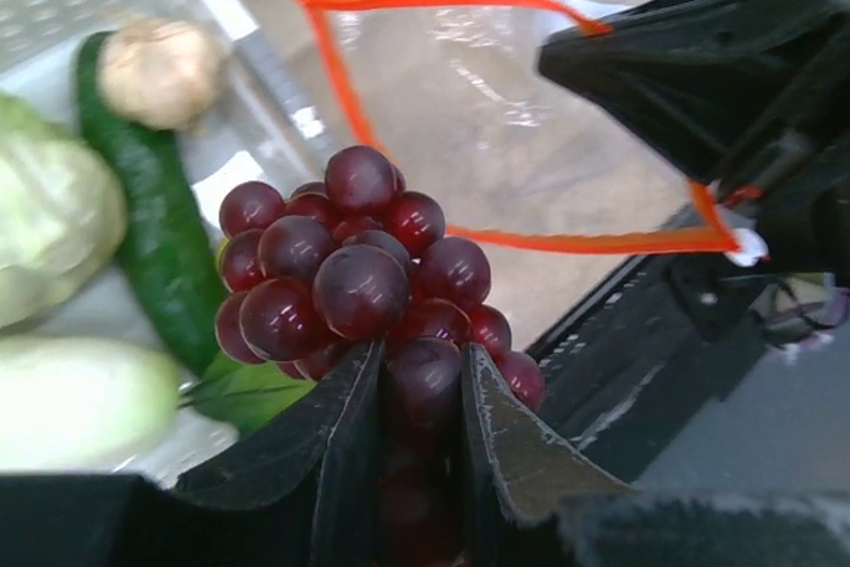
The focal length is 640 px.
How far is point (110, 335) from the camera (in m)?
0.302
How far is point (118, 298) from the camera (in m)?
0.305
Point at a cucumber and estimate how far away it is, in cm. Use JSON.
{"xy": [165, 257], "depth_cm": 28.4}
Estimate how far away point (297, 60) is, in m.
0.352
